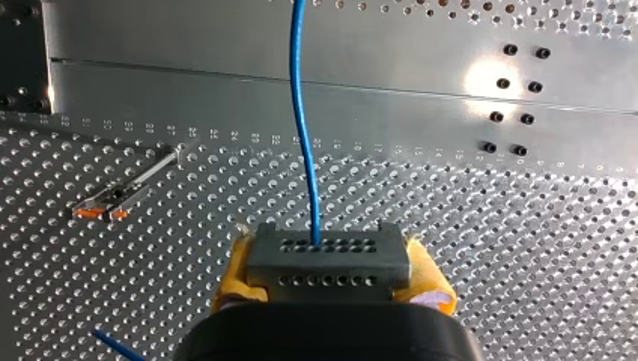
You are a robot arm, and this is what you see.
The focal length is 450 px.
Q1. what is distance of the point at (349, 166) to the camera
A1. Roughly 44.4 cm.

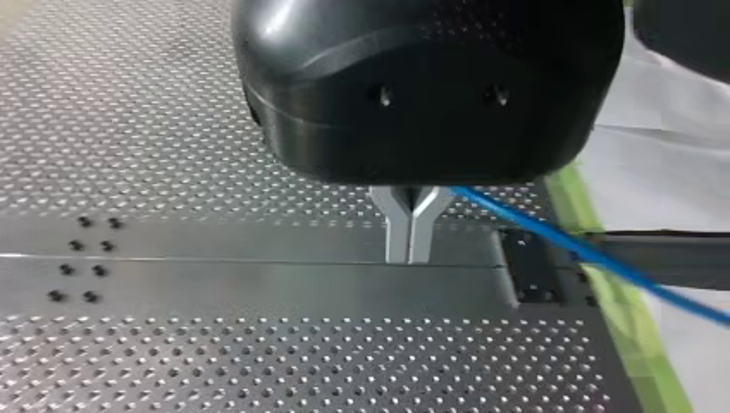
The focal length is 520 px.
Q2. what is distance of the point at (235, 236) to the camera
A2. Roughly 55.3 cm.

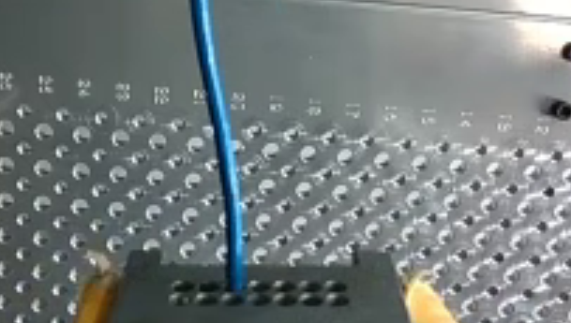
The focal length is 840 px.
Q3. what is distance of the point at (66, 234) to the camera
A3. Roughly 45.2 cm.

